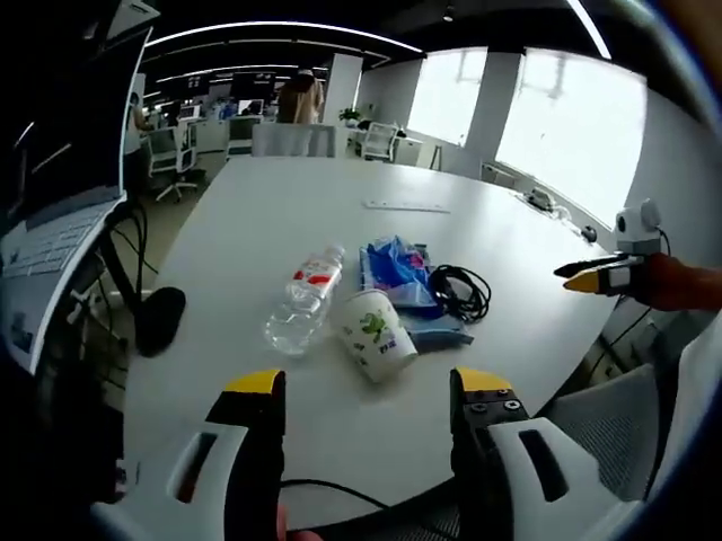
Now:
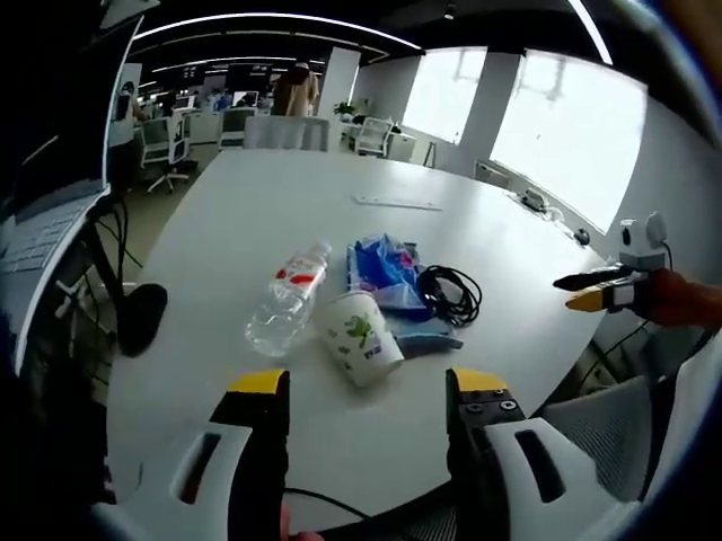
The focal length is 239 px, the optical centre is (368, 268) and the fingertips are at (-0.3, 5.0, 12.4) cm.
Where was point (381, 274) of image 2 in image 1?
[394, 274]
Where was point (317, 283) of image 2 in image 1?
[333, 283]
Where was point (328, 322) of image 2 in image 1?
[344, 320]
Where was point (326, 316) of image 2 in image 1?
[342, 314]
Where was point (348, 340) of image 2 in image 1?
[362, 337]
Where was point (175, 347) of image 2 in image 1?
[193, 347]
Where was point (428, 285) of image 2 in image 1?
[438, 284]
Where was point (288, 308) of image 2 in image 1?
[306, 307]
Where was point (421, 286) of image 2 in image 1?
[432, 285]
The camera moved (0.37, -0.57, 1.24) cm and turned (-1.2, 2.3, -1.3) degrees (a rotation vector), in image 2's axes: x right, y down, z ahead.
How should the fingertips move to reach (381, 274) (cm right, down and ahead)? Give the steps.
In image 1: (394, 274)
Lens distortion: small
Corrected for the turn = (394, 274) rotated by (1.2, -2.3, 1.3) degrees = (384, 269)
Disparity in y = 269 - 274 = -5 px, too small to triangulate
Depth by eye ~ 31.6 cm
Right of the camera = (x - centre x) * depth / focal length = (381 - 368) * 31.6 / 239 = 1.7 cm
Down from the camera = (y - centre y) * depth / focal length = (274 - 268) * 31.6 / 239 = 0.8 cm
Offset = (right, down, depth) - fingertips = (1.7, 0.8, 31.6) - (-0.3, 5.0, 12.4) = (2.0, -4.2, 19.2) cm
Between the fingers? no
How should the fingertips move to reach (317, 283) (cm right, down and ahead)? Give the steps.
In image 1: (333, 283)
Lens distortion: small
Corrected for the turn = (333, 283) rotated by (1.2, -2.3, 1.3) degrees = (323, 277)
Disparity in x = 323 - 317 = 6 px, too small to triangulate
Depth by eye ~ 26.2 cm
Right of the camera = (x - centre x) * depth / focal length = (317 - 368) * 26.2 / 239 = -5.6 cm
Down from the camera = (y - centre y) * depth / focal length = (283 - 268) * 26.2 / 239 = 1.6 cm
Offset = (right, down, depth) - fingertips = (-5.6, 1.6, 26.2) - (-0.3, 5.0, 12.4) = (-5.3, -3.4, 13.8) cm
Between the fingers? no
